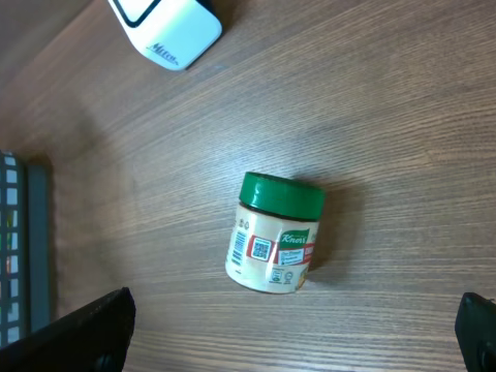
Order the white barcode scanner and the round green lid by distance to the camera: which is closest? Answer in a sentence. It's the round green lid.
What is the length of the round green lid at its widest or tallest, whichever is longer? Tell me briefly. Around 6.2 cm long.
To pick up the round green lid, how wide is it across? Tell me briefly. 2.6 cm or so.
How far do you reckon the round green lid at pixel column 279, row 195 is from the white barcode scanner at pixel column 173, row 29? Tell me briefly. Around 22.8 cm.
